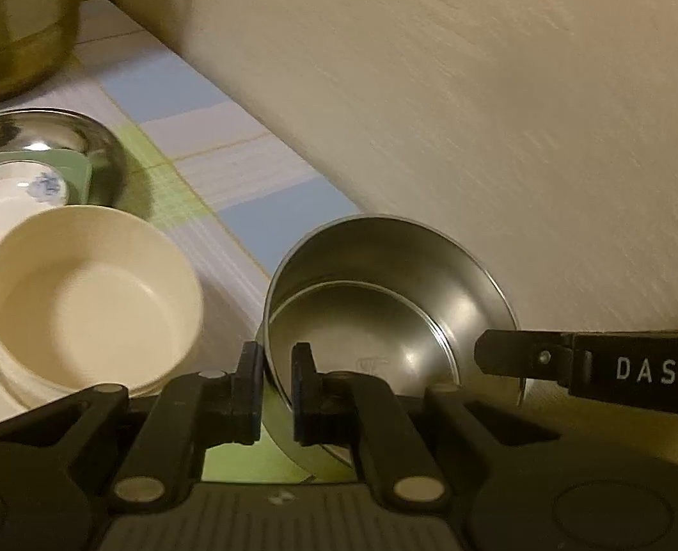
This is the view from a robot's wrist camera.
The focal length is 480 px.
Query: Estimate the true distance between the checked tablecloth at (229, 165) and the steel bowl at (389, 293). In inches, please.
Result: approximately 10.6 inches
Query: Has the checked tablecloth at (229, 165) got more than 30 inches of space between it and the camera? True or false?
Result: false
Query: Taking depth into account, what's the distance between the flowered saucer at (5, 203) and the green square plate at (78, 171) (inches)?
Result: approximately 2.8 inches
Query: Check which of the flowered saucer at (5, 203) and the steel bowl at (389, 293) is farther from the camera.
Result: the flowered saucer
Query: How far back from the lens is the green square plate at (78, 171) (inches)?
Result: approximately 13.9 inches
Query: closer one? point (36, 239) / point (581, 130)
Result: point (36, 239)
